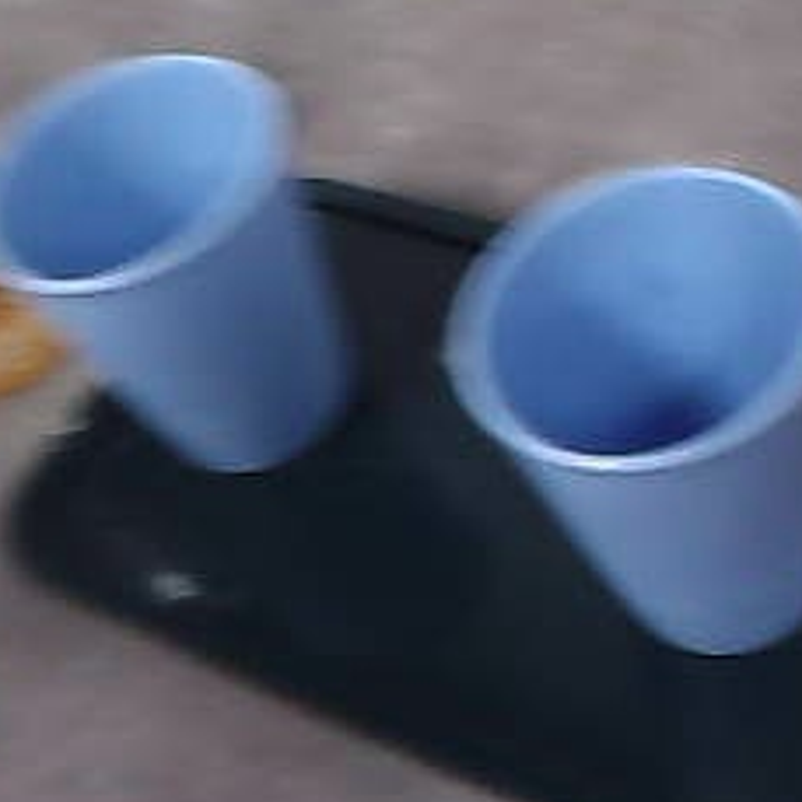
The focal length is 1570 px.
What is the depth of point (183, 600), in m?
0.449
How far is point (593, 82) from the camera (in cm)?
54.7
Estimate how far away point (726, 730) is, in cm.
38.5
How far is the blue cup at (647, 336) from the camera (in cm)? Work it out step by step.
Physical size: about 11.1 cm
Edge pixels: (635, 618), (655, 170)
Size in pixels = sqrt((655 - 635)^2 + (618 - 170)^2) = 448 px
Depth = focal length * physical size / size in pixels = 1570 * 11.1 / 448 = 38.9 cm
